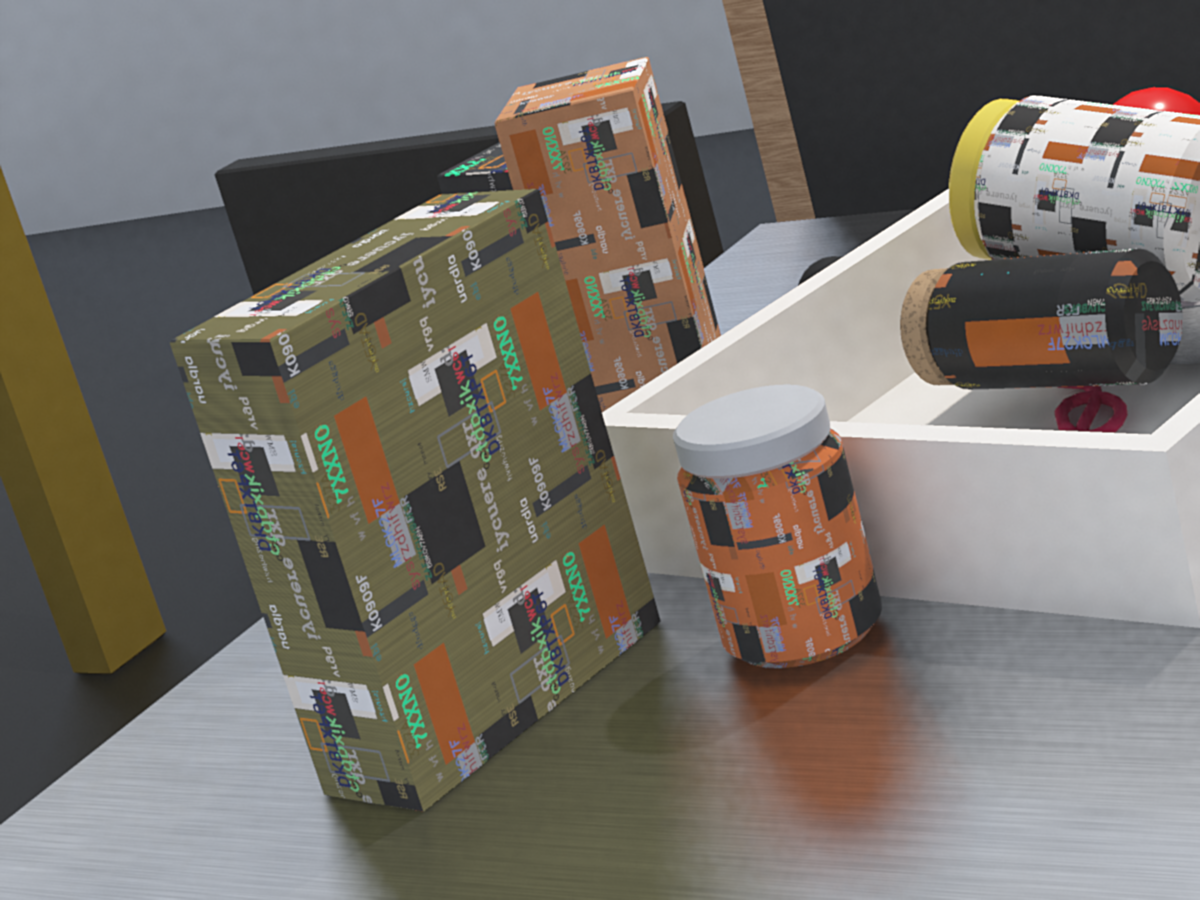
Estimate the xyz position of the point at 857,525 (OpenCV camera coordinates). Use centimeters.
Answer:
(10.5, 3.1, 101.2)

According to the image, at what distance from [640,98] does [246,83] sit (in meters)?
4.049

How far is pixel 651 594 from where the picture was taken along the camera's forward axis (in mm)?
1087

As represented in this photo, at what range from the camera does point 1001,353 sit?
1.140 meters

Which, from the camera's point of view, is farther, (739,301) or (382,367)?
(739,301)

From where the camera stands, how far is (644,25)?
15.386ft

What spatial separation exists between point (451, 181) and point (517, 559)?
0.387 metres

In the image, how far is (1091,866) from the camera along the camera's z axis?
81.9 centimetres

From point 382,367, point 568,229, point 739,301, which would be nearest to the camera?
point 382,367

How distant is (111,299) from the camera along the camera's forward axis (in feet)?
15.622

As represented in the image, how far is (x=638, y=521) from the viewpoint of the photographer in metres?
1.139

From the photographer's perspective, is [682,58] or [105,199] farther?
[105,199]

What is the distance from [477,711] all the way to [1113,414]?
0.349 metres

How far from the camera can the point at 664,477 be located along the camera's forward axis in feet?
3.657

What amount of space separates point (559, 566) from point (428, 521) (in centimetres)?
8.1

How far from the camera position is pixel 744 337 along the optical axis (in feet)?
3.916

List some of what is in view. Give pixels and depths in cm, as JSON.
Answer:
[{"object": "jar", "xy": [1079, 183], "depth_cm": 114.9}]

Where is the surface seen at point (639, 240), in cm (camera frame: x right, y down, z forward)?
(1.9, -10.2, 121.2)
